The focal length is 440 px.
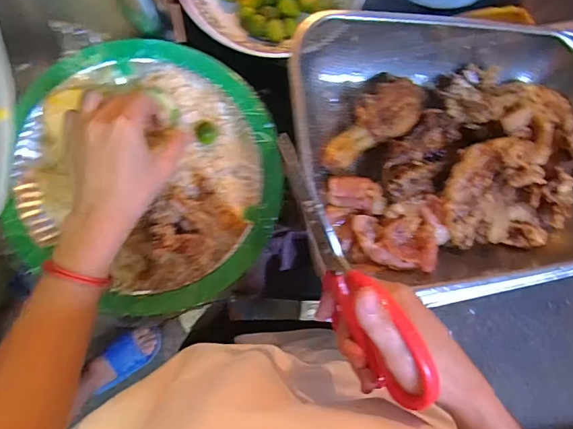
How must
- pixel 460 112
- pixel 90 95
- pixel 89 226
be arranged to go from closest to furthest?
1. pixel 89 226
2. pixel 90 95
3. pixel 460 112

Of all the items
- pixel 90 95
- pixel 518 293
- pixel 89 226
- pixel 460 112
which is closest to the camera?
pixel 89 226

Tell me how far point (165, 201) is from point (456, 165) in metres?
0.272

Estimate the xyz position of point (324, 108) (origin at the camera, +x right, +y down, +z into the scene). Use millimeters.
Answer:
(38, -103, 425)

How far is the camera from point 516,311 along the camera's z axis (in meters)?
1.223

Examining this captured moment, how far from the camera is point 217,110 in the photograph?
1.468ft

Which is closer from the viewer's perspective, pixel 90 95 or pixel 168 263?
pixel 90 95

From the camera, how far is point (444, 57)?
459mm

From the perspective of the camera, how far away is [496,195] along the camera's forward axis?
1.366 feet

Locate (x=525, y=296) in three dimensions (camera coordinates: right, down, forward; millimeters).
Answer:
(702, 241, 1230)

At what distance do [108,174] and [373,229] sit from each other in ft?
0.751

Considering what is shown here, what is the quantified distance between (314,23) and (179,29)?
6.61 inches

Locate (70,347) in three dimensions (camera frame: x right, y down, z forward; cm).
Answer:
(-14.3, 8.9, 30.5)

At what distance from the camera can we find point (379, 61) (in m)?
0.446

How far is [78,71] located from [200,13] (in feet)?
0.435

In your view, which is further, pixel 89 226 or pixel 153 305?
pixel 153 305

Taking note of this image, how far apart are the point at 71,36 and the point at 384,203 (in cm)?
32.3

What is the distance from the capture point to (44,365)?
0.944ft

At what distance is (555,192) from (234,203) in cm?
33.5

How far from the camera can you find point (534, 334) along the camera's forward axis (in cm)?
124.0

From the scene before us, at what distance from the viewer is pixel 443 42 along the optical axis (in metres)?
0.455

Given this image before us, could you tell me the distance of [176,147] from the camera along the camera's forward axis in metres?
0.394
